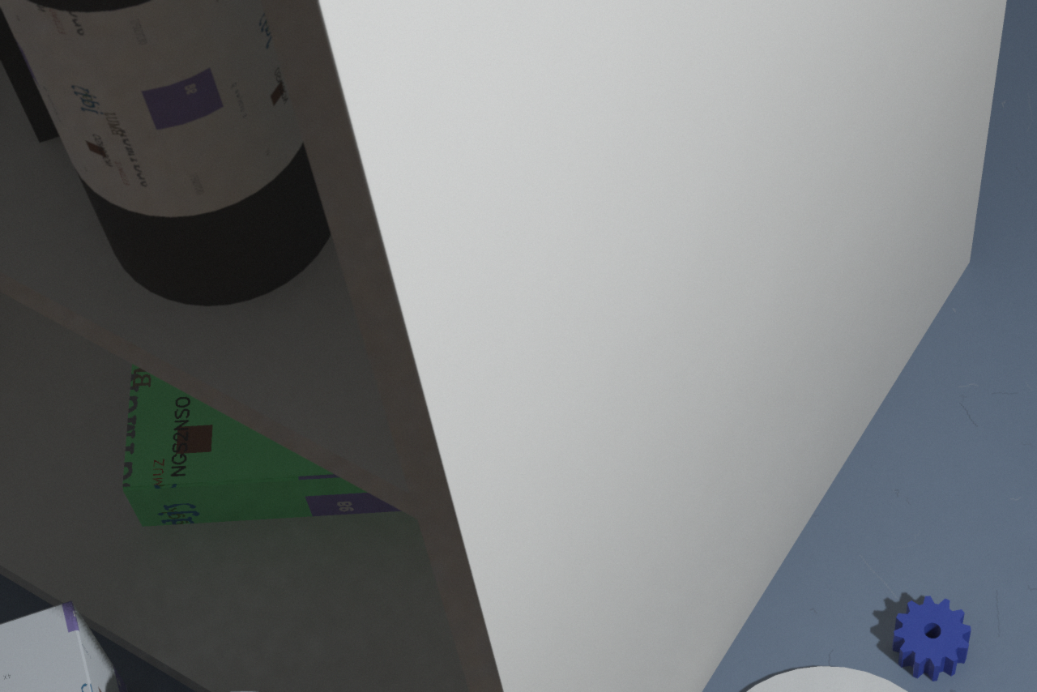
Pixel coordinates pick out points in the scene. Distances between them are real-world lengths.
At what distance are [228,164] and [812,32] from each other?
0.168 m

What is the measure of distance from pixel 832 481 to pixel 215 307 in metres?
0.366

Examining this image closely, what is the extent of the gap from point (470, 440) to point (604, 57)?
0.301 ft

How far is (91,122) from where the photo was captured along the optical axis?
49.9 cm

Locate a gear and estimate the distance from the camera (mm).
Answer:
[931,638], 830 mm

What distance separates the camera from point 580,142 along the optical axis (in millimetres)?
486

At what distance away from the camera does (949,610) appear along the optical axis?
82.0 cm

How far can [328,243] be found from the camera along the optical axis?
0.567m

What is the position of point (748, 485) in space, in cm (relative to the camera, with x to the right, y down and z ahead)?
(7.6, 4.6, 75.3)

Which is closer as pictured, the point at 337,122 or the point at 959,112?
the point at 337,122

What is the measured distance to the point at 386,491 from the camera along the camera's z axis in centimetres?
53.8

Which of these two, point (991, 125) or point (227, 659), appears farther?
point (991, 125)

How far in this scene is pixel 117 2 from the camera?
46.0cm

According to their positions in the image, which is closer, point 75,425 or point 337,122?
point 337,122

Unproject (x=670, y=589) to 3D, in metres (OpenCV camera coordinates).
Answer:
(0.048, 0.077, 0.722)

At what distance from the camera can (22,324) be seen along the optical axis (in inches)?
36.26

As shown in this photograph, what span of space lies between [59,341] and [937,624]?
364mm

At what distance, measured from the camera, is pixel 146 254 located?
546 millimetres
